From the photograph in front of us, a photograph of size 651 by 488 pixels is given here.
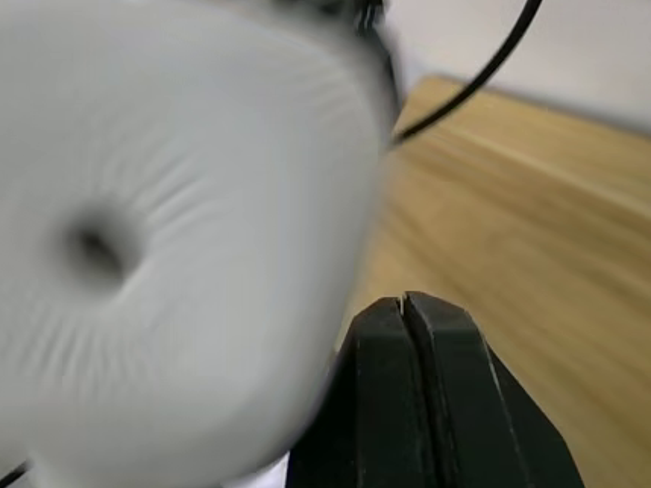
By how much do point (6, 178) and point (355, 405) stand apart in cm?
4.4

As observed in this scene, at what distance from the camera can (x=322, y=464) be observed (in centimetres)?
6.1

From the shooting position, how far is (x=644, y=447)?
0.31 metres

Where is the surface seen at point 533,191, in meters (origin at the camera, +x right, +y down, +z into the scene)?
(0.175, -0.044, 0.490)

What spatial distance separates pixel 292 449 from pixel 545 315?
383mm

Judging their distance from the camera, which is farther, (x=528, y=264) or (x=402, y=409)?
(x=528, y=264)

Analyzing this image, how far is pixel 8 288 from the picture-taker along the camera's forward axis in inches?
2.45

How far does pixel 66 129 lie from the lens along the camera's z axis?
0.06 metres

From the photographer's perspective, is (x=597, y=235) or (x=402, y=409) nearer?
(x=402, y=409)

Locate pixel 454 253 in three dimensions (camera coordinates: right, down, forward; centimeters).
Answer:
(11.3, 0.9, 51.7)

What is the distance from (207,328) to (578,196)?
0.44 m

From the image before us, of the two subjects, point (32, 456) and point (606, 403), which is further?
point (606, 403)

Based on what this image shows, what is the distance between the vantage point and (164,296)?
0.06m

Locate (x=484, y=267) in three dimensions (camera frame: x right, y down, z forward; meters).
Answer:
(0.131, 0.019, 0.482)

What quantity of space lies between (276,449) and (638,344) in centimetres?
34.9

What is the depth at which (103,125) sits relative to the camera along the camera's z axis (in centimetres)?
6.2

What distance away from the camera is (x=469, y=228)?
0.52m

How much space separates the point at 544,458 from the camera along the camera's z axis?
62 mm

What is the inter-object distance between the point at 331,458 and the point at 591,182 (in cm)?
44.4

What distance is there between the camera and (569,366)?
0.38m

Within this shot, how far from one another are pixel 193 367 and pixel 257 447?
1.1 cm
